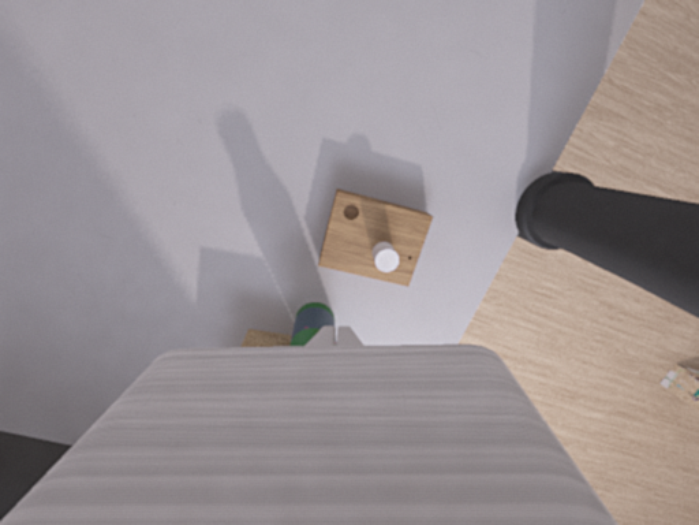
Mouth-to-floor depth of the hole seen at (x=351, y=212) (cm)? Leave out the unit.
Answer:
0.9
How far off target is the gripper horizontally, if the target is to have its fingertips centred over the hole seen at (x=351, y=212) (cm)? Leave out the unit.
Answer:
2.2
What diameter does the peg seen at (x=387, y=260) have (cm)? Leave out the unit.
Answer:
2.5
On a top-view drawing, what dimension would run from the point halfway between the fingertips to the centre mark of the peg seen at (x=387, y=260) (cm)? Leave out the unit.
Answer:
6.9
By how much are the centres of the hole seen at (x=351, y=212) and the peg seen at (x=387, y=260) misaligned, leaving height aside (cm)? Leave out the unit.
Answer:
5.9
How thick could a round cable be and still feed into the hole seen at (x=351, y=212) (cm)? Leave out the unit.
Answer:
1.7
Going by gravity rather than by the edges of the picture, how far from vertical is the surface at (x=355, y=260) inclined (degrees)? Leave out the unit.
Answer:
90
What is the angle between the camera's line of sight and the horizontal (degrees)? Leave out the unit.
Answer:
70
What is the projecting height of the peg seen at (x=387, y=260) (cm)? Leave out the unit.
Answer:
2.8
